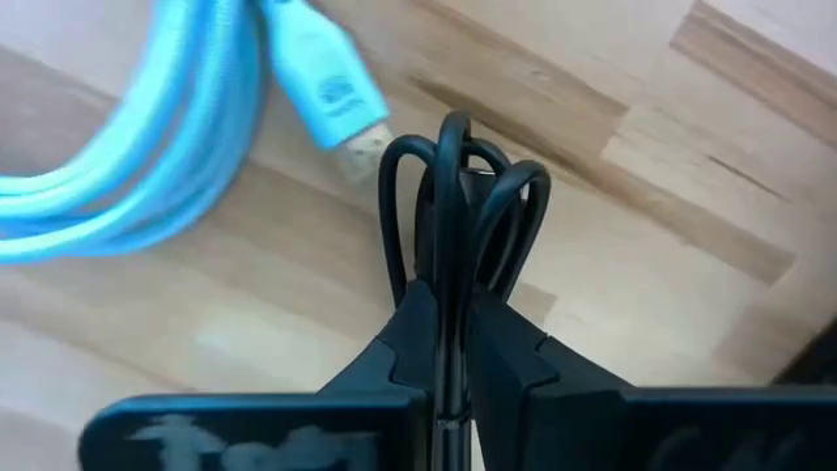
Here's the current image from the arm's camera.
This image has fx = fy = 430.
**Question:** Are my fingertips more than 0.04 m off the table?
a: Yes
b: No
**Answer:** b

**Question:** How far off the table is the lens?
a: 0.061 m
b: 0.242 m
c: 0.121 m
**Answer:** c

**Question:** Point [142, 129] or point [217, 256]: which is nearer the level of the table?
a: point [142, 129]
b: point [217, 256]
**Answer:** b

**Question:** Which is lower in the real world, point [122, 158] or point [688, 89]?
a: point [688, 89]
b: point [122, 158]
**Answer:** a

